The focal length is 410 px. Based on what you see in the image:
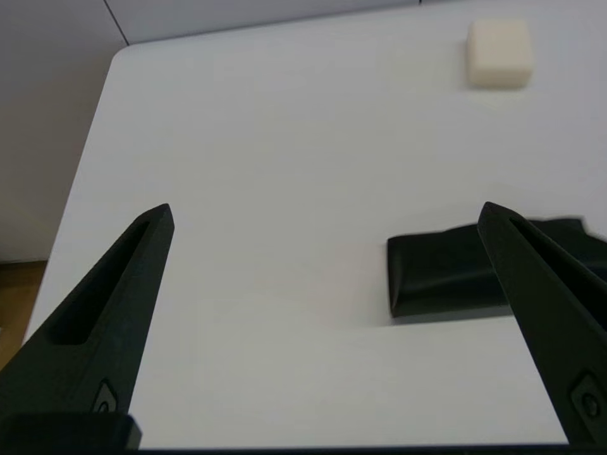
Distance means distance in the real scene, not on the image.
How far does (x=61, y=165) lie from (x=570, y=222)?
833 mm

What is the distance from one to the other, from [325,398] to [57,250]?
302 millimetres

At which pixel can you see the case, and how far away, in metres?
(446, 274), 0.302 metres

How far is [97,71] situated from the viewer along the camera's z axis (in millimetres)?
604

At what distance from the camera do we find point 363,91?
1.524 ft

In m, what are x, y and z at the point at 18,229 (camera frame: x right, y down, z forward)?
(-0.698, 0.005, 0.983)

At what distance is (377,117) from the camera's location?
44.1cm

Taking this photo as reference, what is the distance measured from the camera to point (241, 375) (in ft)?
1.048

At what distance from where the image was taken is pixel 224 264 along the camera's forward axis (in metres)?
0.372

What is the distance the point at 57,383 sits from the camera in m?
0.065

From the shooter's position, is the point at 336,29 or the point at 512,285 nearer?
the point at 512,285

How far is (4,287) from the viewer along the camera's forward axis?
1281 millimetres

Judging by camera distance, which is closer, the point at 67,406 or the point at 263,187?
the point at 67,406

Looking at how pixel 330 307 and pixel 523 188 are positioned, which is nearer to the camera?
pixel 330 307

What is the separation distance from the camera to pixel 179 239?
0.392m

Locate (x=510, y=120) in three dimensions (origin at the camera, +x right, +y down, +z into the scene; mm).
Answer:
(211, -109, 416)

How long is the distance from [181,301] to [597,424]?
32.9 centimetres

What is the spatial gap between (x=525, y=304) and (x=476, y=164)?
0.326m
